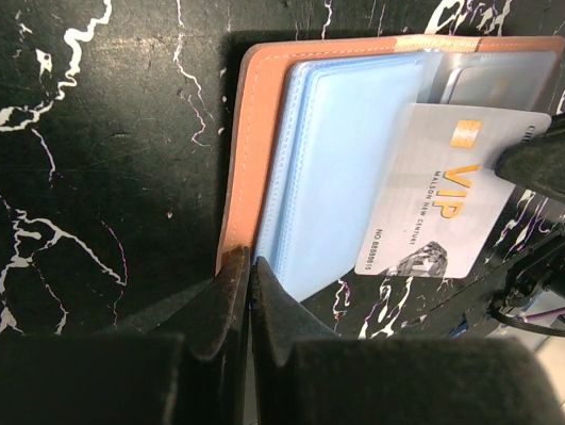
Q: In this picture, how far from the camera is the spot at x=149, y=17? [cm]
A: 9.0
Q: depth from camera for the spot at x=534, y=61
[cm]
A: 17.7
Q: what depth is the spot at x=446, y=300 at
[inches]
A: 13.1
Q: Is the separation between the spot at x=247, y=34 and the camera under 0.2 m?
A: Yes
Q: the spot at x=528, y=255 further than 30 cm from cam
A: Yes
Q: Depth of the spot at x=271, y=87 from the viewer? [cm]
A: 11.0
